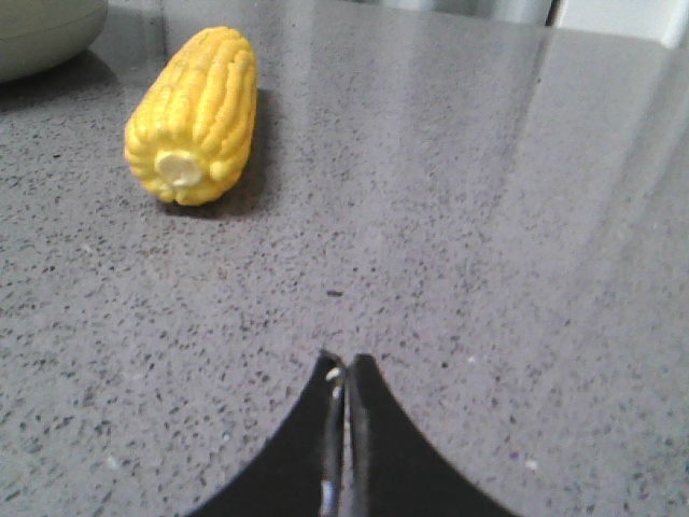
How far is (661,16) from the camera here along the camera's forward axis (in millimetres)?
570

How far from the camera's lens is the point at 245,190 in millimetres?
258

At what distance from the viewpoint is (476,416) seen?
0.542 ft

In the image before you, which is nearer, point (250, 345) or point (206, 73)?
point (250, 345)

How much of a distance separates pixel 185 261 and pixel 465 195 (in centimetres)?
14.7

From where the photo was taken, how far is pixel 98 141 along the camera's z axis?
0.281 meters

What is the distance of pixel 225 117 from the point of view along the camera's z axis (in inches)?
8.83

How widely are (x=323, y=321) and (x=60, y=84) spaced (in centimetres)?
25.6

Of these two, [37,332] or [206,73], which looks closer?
[37,332]

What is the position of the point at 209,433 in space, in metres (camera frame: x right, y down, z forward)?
(-0.040, 0.053, 0.151)

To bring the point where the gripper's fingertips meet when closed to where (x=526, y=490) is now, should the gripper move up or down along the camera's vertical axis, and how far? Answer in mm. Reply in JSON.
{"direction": "down", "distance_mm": 36}

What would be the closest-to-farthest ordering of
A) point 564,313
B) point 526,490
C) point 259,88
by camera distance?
point 526,490
point 564,313
point 259,88

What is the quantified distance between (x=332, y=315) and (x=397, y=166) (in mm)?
127

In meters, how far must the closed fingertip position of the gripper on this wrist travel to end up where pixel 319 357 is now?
0.061

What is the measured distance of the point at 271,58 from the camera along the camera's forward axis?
1.376 ft

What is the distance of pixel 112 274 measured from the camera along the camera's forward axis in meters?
0.200

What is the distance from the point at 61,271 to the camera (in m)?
0.198

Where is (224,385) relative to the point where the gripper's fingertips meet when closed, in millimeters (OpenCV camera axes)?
(-39, 11, 47)

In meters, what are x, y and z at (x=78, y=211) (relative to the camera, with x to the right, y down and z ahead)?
(-0.117, -0.015, 0.229)

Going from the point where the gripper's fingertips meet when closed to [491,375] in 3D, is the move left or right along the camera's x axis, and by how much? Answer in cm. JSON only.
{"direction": "right", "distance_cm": 4.8}

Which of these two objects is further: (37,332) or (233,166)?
(233,166)

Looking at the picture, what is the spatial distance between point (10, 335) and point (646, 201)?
0.303m

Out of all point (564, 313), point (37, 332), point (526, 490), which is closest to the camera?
point (526, 490)

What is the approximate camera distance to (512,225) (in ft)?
0.845

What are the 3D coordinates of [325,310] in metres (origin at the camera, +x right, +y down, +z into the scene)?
(-0.009, 0.024, 0.196)

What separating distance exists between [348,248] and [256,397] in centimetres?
8.5

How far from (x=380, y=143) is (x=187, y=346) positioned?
185 mm
